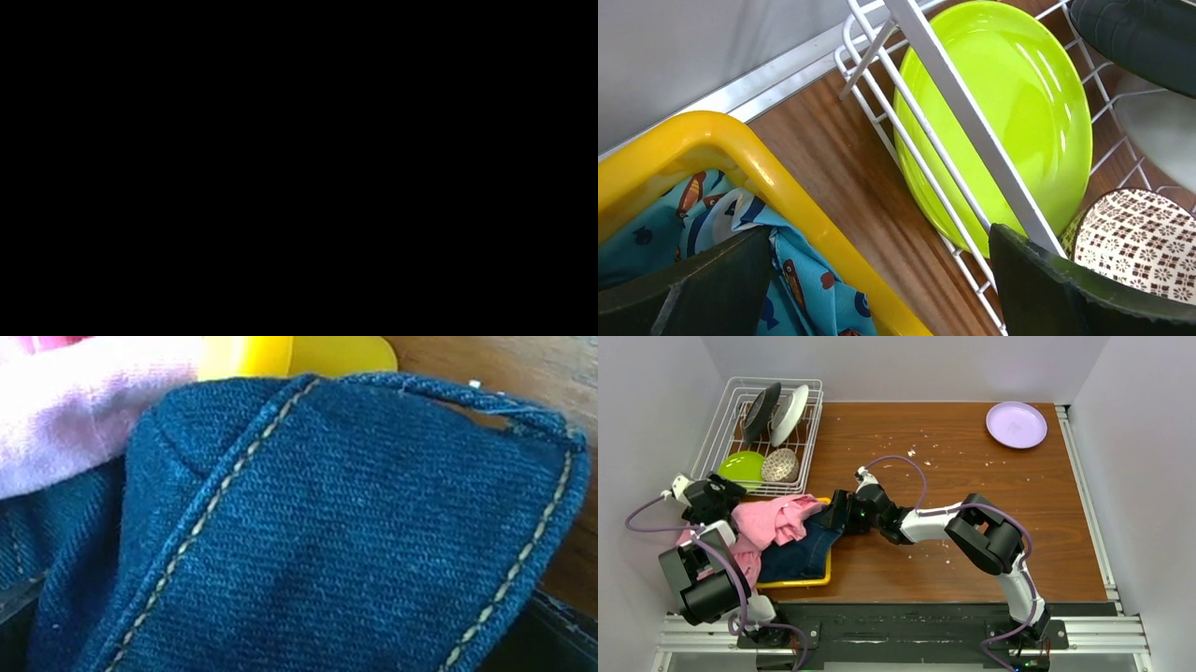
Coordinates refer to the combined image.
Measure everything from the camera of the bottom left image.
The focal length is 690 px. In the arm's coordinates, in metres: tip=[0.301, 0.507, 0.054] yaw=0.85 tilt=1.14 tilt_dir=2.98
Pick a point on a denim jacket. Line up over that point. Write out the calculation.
Denim jacket: pixel (315, 648)
Spot straight below the gripper: (269, 583)
Offset right in the picture ≈ 0.047 m
Offset up in the picture ≈ -0.002 m
Picture right, in the arm's axes = (cos(yaw), sin(yaw)) = (cos(0.85), sin(0.85)) = (0.660, 0.751)
Picture up, in the arm's axes = (-sin(yaw), cos(yaw)) = (-0.751, 0.660)
Move = offset right · picture right + offset up · picture up = 0.047 · (0.660, 0.751) + (-0.002) · (-0.751, 0.660) = (0.033, 0.034) m
Target = tip + move = (0.301, 0.507) + (0.033, 0.034) = (0.334, 0.541) m
Distance to move = √(0.033² + 0.034²) = 0.047 m
Lined up to begin with (within 0.02 m)? 0.047 ≥ 0.02, so no
